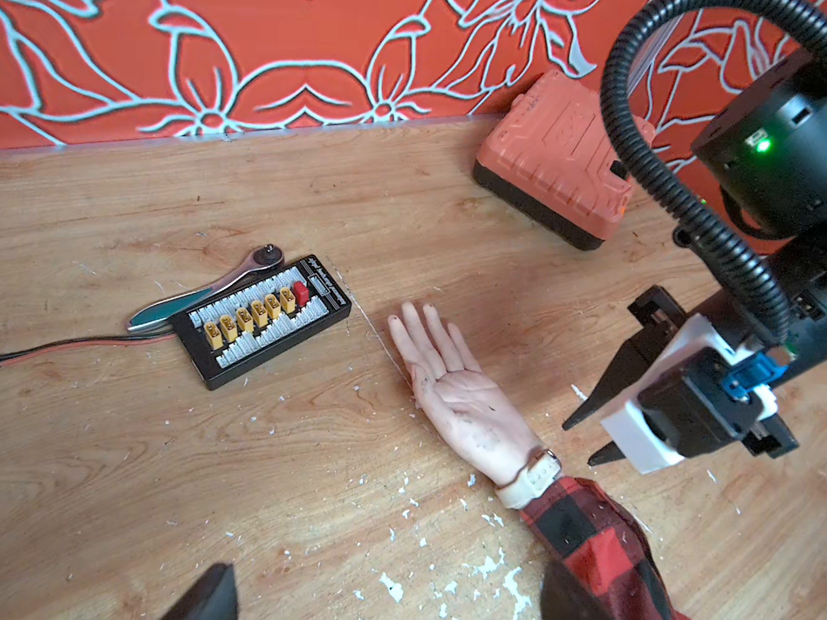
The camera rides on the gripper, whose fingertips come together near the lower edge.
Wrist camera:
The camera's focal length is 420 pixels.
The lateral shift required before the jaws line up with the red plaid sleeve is 14.3 cm to the right.
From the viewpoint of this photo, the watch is 31.9 cm away.
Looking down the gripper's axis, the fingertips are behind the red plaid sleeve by 15.2 cm.
